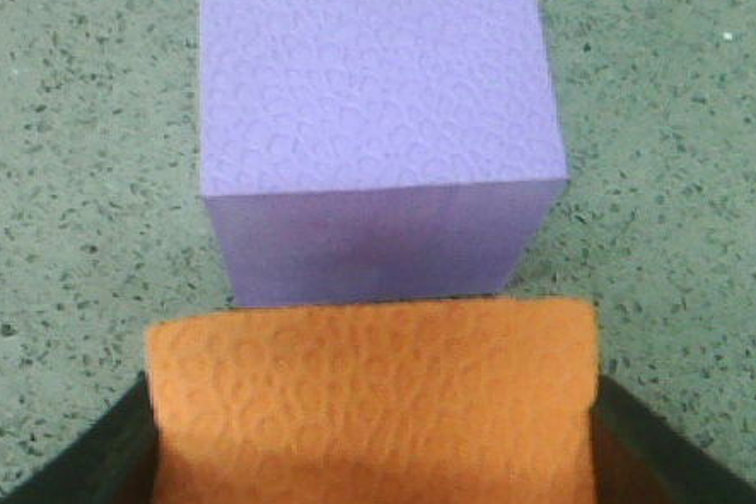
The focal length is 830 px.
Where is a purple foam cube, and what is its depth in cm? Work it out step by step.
Pixel: (384, 152)
Opposite edges: (202, 105), (553, 95)
Size in pixels = √((553 − 202)² + (105 − 95)²) = 351 px
Physical size ≈ 6.0 cm
Distance = focal length × physical size ÷ size in pixels = 830 × 6.0 ÷ 351 = 14.2 cm
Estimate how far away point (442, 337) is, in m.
0.103
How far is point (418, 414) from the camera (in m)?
0.101
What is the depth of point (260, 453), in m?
0.098
